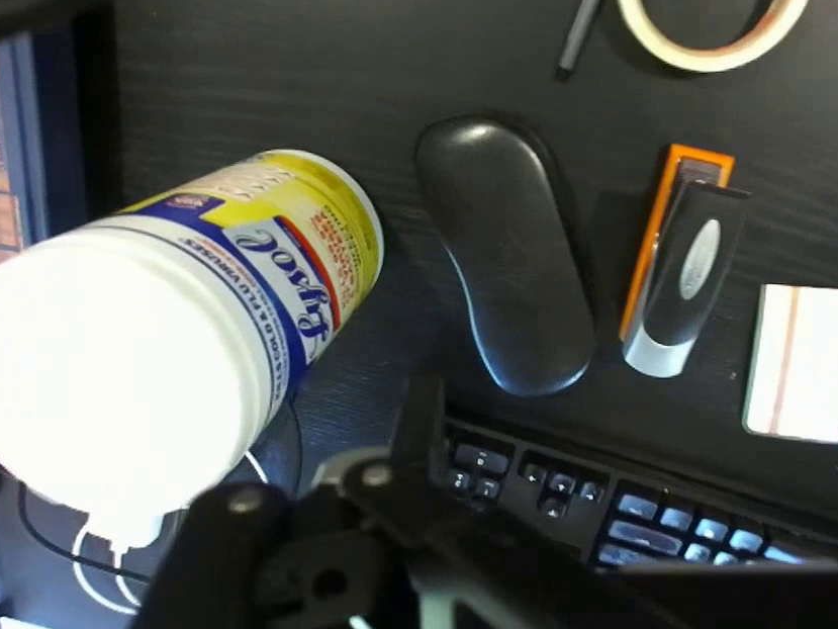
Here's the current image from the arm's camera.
### If the camera pans left, will the stapler at pixel (686, 259) drift toward the middle of the frame?
no

### With pixel columns counted from the left edge, is the centre column minus the tape roll at pixel (713, 59)'s column negative or positive?
negative

